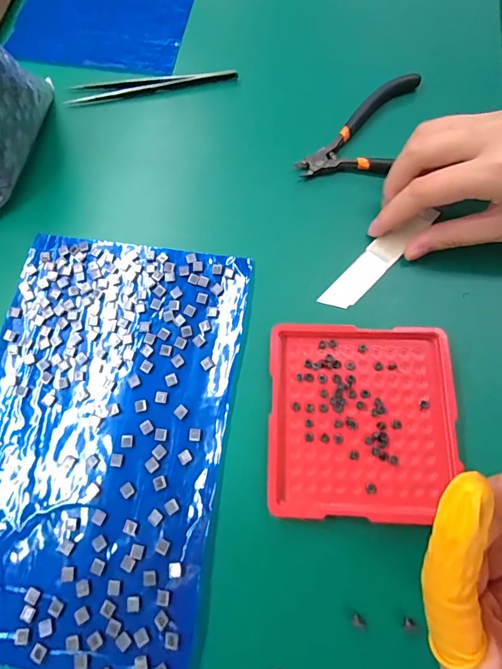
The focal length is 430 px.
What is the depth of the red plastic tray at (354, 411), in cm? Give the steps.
Opposite edges: (366, 328), (366, 520)
Actual size parallel to the image plane ≈ 10.6 cm
Apparent size = 520 − 328 = 192 px
Distance from the camera = focal length × actual size / apparent size = 430 × 10.6 / 192 = 23.7 cm
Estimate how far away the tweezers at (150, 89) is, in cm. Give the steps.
Opposite edges: (65, 102), (237, 71)
Actual size parallel to the image plane ≈ 13.6 cm
Apparent size = √((237 − 65)² + (102 − 71)²) = 175 px
Distance from the camera = focal length × actual size / apparent size = 430 × 13.6 / 175 = 33.4 cm
